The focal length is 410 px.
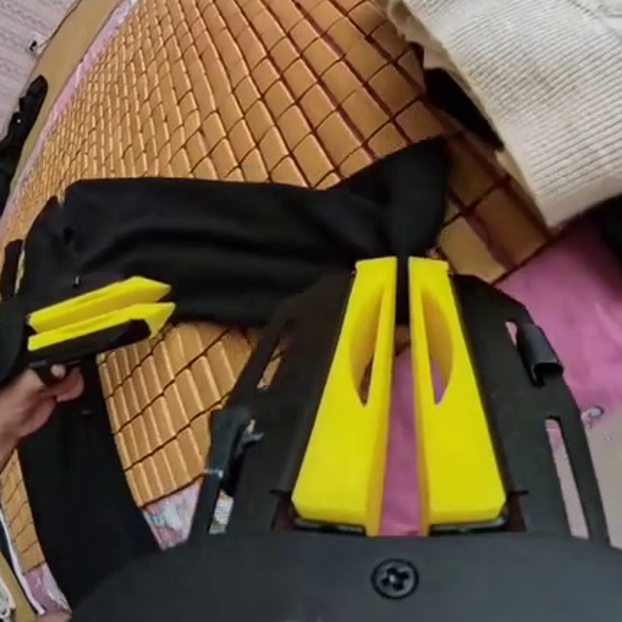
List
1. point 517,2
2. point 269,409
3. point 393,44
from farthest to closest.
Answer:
point 393,44 → point 517,2 → point 269,409

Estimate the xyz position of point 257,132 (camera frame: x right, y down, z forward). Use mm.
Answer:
(-50, -152, 330)

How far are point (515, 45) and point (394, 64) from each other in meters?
0.13

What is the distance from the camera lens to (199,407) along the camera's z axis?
0.34 meters

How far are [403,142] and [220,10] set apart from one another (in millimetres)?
379

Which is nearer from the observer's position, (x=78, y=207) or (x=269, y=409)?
(x=269, y=409)

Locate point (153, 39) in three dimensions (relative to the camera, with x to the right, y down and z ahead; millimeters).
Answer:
(-272, -418, 540)

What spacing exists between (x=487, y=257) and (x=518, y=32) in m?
0.12

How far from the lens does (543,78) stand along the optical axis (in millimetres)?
130

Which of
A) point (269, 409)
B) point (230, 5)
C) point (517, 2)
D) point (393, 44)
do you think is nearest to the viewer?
point (269, 409)

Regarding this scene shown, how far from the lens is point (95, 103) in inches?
25.80

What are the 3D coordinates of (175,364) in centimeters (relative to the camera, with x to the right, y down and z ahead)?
(-12.5, 5.0, 36.7)

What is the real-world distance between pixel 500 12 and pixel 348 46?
164 mm

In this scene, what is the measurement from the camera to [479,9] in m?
0.14

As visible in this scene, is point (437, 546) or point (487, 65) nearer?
point (437, 546)

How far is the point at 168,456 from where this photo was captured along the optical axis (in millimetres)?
365

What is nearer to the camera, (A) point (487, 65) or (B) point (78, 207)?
(A) point (487, 65)

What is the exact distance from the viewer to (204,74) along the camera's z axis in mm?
412

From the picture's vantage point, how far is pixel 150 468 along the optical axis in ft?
1.26

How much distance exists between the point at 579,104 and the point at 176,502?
421 millimetres

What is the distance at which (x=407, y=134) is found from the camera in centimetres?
23.5

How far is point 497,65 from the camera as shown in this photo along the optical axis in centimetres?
14.2

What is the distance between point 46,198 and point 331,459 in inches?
35.95
